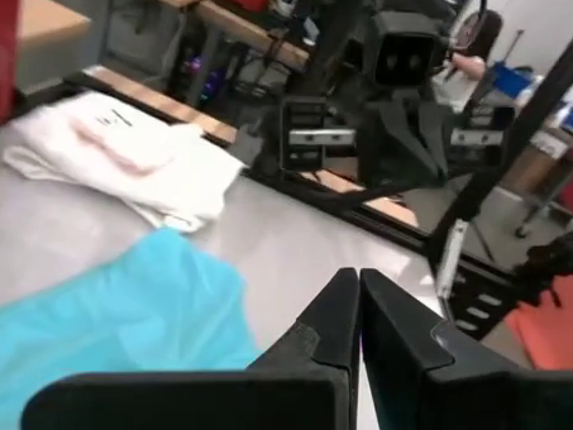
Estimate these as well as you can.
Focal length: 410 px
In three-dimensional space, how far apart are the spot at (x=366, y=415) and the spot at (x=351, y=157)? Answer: Approximately 0.303 m.
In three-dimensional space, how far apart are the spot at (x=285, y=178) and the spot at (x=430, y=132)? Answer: Approximately 0.500 m.
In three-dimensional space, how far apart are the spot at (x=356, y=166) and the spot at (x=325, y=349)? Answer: Approximately 0.289 m.
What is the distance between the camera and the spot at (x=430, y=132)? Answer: Looks like 0.307 m.
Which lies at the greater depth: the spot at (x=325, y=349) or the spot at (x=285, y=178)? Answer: Probably the spot at (x=285, y=178).
